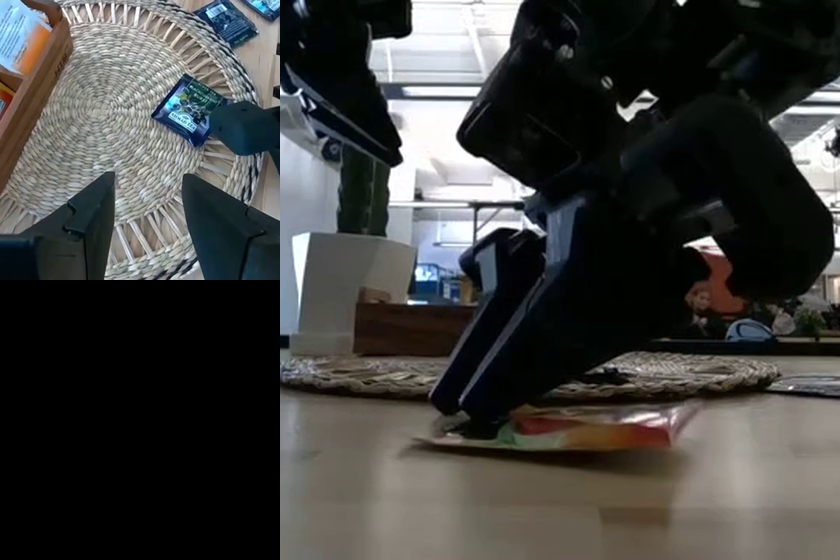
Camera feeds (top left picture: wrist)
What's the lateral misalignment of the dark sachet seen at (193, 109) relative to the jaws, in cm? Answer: right by 5.8
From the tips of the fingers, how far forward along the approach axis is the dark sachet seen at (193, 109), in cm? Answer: 17.8
